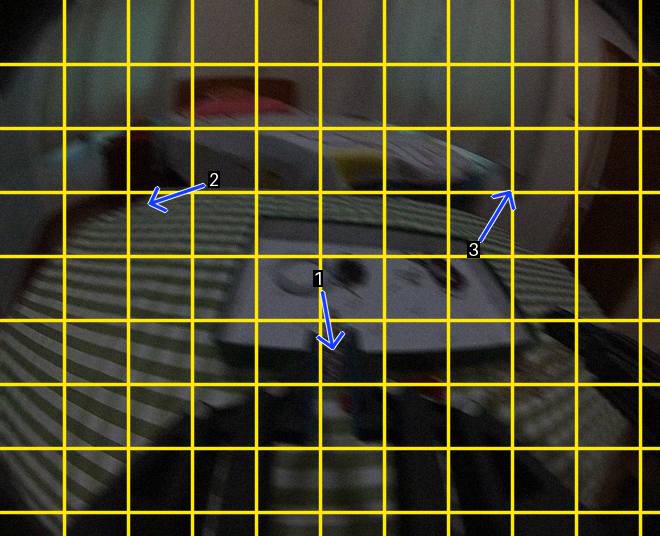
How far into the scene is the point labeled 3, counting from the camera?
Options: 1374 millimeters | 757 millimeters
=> 1374 millimeters
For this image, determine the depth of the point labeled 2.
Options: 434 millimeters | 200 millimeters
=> 434 millimeters
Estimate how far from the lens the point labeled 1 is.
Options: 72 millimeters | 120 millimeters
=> 120 millimeters
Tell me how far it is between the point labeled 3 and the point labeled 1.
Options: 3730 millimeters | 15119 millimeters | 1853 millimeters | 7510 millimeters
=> 1853 millimeters
